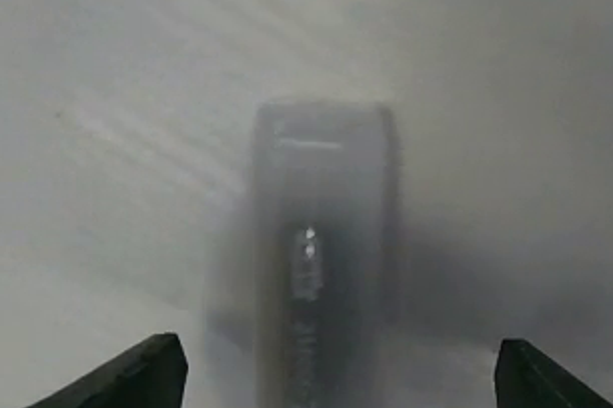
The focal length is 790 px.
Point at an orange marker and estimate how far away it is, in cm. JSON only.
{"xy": [319, 153], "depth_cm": 14.3}
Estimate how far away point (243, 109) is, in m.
0.142
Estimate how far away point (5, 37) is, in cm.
14.3
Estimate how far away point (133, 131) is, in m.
0.146
